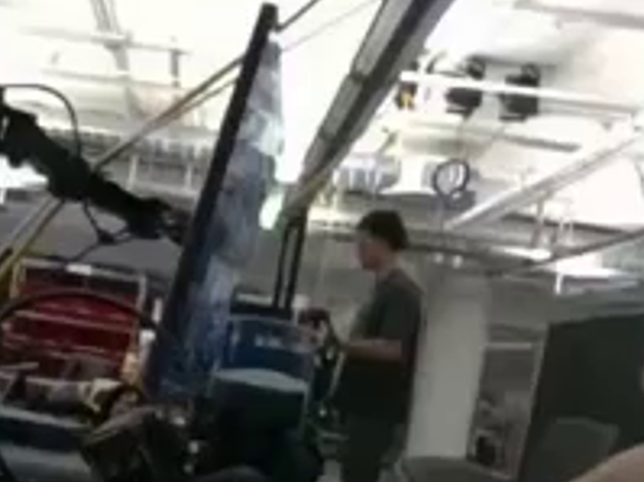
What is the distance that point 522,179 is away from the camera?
461.3 cm

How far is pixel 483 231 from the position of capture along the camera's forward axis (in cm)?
459.1

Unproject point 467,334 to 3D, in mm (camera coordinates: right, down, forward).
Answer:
(558, 387, 4482)

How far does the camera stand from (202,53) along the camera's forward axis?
4365 millimetres

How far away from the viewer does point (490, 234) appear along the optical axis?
4598 millimetres

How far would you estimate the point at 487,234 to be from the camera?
4595mm

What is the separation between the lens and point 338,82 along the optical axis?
4.00 m

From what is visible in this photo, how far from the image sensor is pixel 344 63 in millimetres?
3996

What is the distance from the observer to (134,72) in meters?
4.34

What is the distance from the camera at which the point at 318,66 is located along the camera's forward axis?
13.185 feet
